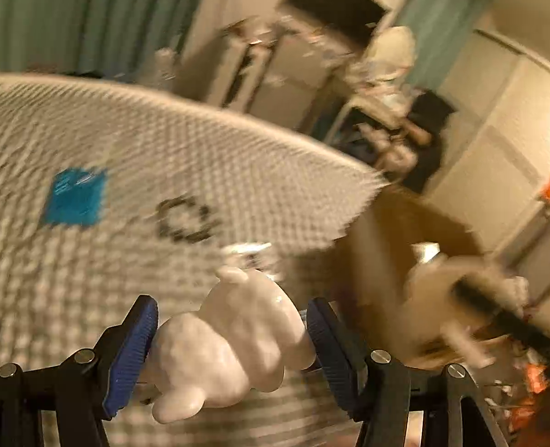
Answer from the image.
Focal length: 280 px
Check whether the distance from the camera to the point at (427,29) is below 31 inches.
No.
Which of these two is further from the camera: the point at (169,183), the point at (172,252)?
That's the point at (169,183).
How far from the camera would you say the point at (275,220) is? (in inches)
17.4 inches, roughly.
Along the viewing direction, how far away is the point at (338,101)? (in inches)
About 76.6 inches from the camera.
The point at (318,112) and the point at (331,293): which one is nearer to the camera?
It looks like the point at (331,293) is nearer.
